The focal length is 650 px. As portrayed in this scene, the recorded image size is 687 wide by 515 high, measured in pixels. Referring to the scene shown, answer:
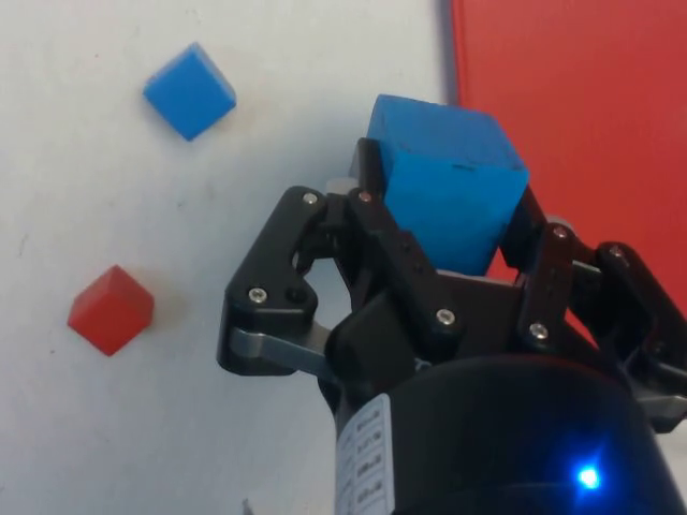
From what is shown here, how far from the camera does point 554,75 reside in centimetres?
34.2

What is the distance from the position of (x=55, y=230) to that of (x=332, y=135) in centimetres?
15.1

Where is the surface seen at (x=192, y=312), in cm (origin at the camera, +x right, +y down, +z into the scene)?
(-8.7, 2.5, 37.1)

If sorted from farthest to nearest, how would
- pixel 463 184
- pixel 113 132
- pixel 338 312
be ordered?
pixel 338 312 > pixel 113 132 > pixel 463 184

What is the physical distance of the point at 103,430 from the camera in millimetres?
398

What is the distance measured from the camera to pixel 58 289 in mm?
353

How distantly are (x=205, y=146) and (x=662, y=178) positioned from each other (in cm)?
25.9

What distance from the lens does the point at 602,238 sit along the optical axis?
394 millimetres

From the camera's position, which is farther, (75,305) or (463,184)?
(75,305)

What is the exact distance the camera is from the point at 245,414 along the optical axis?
0.409 m

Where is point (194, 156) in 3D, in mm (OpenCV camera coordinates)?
(-77, -57, 332)

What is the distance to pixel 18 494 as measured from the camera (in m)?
0.408

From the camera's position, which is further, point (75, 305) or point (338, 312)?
point (338, 312)

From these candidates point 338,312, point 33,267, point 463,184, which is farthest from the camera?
point 338,312

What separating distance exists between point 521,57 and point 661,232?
147mm

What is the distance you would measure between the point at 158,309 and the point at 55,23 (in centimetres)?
15.4

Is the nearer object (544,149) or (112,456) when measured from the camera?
(544,149)

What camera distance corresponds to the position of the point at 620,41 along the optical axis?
1.114ft

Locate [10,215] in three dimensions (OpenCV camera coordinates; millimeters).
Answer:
(-169, -27, 331)

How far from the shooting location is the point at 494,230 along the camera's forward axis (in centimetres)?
21.3

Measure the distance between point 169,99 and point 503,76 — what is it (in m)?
0.168

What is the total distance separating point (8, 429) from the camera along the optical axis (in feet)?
1.269

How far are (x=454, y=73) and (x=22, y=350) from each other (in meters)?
0.278
